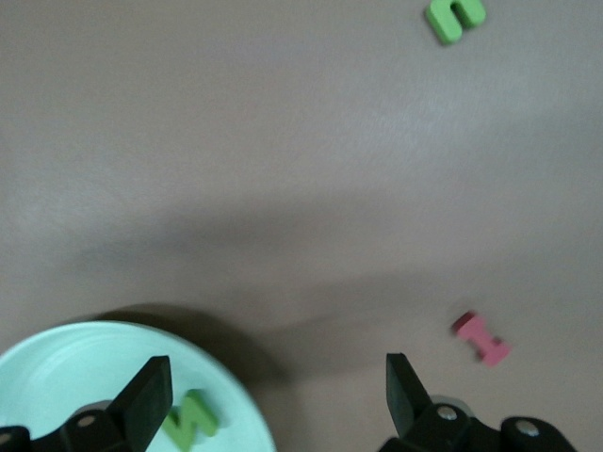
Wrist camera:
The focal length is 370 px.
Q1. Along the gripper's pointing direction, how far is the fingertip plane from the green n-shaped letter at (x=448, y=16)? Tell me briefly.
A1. Around 1.8 inches forward.

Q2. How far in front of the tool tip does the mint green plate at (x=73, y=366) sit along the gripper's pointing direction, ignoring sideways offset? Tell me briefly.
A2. About 2.6 inches, forward only.

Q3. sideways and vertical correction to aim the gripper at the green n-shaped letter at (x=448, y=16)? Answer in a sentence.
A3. Adjust 3.5 inches right and 6.6 inches up.

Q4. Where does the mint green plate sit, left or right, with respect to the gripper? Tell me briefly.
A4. Left, I think.

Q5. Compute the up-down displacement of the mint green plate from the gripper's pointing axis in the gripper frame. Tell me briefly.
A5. 1.5 inches down relative to the gripper axis.

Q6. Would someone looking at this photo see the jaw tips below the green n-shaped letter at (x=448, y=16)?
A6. Yes.

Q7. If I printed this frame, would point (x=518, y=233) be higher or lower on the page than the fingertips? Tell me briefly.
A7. Point (x=518, y=233) is higher in the frame.

